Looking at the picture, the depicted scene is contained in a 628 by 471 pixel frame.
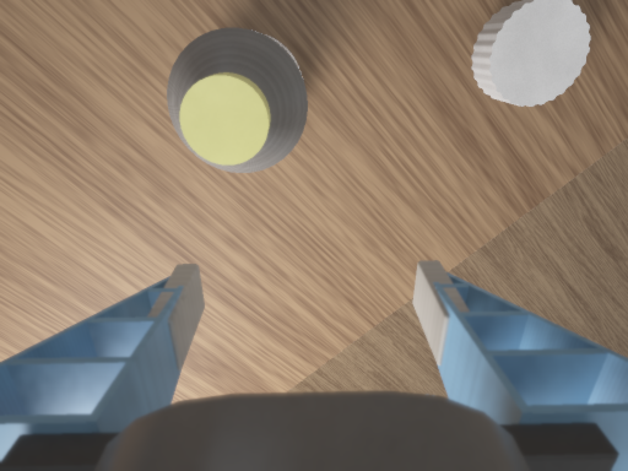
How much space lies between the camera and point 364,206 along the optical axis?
0.965 feet

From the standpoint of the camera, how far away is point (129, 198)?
28.2 cm

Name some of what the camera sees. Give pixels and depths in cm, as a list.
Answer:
- cap [531,50]: 23.0 cm
- bottle [234,104]: 13.4 cm

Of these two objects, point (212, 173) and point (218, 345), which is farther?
point (218, 345)

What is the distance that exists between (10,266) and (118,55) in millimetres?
181

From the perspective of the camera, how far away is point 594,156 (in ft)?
0.940

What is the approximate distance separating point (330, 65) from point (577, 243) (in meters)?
1.033

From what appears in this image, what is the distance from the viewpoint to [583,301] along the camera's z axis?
1112mm

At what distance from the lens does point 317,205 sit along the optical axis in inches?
11.48

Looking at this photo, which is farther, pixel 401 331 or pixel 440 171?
pixel 401 331

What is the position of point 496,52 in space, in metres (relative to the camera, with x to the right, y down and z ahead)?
(0.104, -0.105, 0.229)

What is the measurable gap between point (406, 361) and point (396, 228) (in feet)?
3.184

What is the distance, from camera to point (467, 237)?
1.016ft

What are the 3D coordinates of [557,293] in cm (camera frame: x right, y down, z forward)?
(66.6, 15.9, 109.6)

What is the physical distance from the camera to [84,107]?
254 mm

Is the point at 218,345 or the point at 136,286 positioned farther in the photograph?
the point at 218,345

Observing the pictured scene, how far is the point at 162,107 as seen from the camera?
0.257 m

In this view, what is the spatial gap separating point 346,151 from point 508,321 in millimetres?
203
